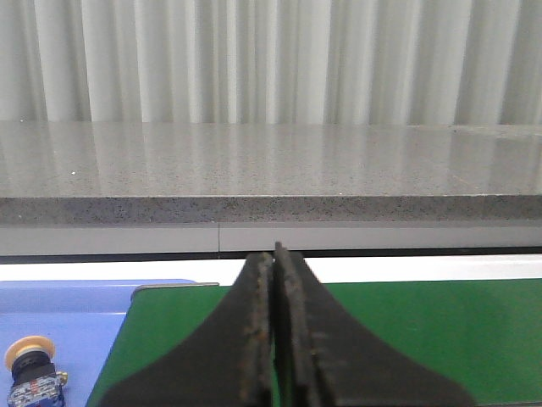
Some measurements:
How much distance separates the camera from the surface at (x=287, y=188) (meters)? Reply in plain English.
The depth is 0.601 m.
What's the depth to the surface at (x=159, y=115) (meters)? Reply in plain English.
The camera is 1.147 m from the surface at (x=159, y=115).
i need the depth for the surface at (x=283, y=98)
[meters] Reply in plain English.
Close to 1.106 m.
How far does the camera sit from the green belt @ (x=423, y=331) (meters)? Reply in plain English.
It's 0.334 m away.
In this picture, how far from the camera is the button @ (x=31, y=373) (meters)? Reply in plain English.
Roughly 0.340 m.
The surface at (x=209, y=263) and the surface at (x=365, y=38): which one is nearer to the camera? Reply in plain English.
The surface at (x=209, y=263), by the look of it.
Is the surface at (x=223, y=117) farther from the camera than the surface at (x=383, y=388), or is it the other way around? Reply in plain English.
the surface at (x=223, y=117)
